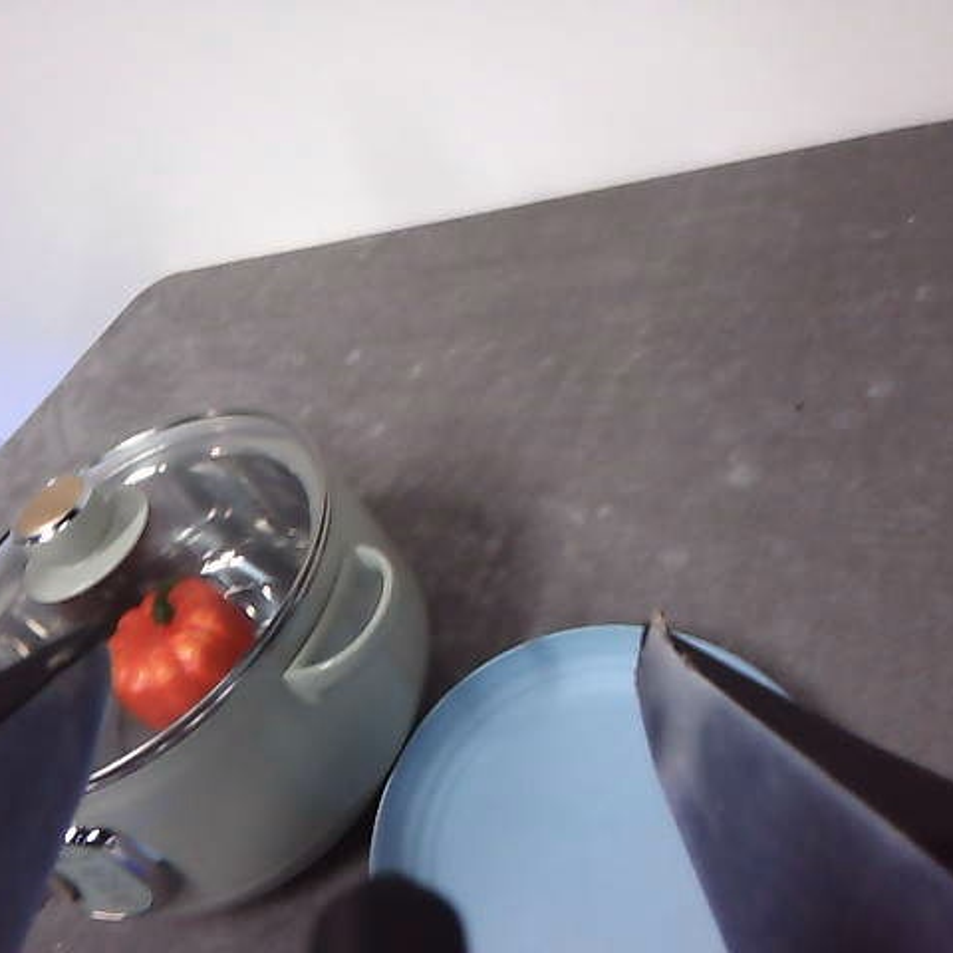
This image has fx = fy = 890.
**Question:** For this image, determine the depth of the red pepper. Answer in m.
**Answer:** 0.448m

